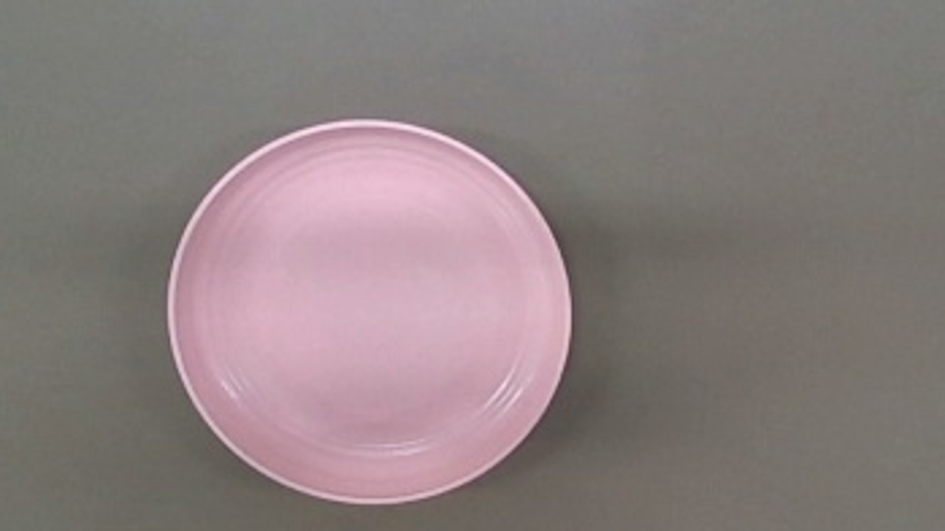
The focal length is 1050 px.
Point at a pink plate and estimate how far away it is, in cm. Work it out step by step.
Location: (369, 299)
Endpoints: (169, 312), (569, 312)
Span in the image = 569 - 169 = 400 px
Actual span ≈ 19.7 cm
Distance = focal length × actual span / span in the image = 1050 × 19.7 / 400 = 51.7 cm
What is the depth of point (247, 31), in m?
0.51
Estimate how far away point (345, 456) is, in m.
0.56
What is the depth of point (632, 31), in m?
0.52
